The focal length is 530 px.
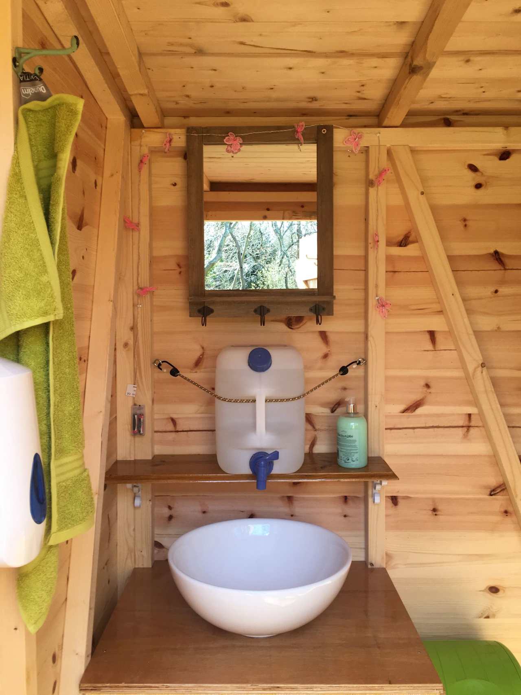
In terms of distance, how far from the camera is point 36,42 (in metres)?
0.91

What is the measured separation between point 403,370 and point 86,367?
0.88m

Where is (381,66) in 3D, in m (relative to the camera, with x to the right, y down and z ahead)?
(0.28, -0.66, 1.25)

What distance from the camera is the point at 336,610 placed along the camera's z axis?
127cm

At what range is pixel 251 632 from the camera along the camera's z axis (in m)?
1.09

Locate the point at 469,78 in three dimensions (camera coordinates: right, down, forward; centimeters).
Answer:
(51, -66, 131)

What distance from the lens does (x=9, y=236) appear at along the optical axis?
705mm

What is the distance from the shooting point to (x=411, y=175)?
4.87 feet

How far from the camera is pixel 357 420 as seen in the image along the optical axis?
1425 millimetres

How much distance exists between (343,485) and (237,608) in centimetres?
59

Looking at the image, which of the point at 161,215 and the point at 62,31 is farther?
the point at 161,215

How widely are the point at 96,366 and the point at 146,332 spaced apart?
333 millimetres

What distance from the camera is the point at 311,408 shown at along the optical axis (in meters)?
1.53

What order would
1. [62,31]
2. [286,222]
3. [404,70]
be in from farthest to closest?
[286,222], [404,70], [62,31]

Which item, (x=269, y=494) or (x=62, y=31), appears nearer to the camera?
(x=62, y=31)

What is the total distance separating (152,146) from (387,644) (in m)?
1.37

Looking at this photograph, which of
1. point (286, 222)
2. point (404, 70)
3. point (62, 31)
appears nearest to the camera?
point (62, 31)

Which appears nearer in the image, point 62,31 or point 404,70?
point 62,31

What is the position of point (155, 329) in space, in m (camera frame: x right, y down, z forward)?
(-0.30, -0.05, 1.53)

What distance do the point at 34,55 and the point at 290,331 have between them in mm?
958

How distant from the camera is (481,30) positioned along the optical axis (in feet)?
3.65

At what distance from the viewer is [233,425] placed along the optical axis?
140 centimetres

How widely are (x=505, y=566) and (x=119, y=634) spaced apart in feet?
3.59
